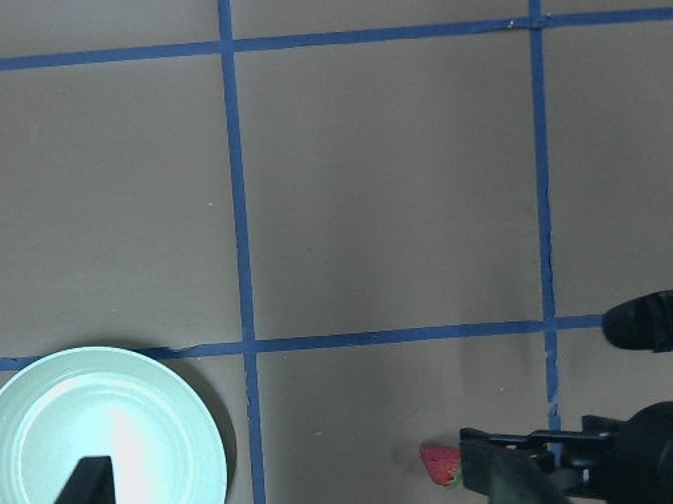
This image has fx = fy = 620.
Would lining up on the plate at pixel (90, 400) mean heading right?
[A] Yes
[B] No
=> [B] No
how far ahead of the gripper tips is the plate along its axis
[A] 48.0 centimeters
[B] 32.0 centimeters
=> [B] 32.0 centimeters
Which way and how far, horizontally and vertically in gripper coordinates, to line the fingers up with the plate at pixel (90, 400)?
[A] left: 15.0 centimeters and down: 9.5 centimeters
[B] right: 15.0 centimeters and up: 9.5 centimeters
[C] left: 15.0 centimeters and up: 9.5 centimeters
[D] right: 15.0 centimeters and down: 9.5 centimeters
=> [A] left: 15.0 centimeters and down: 9.5 centimeters
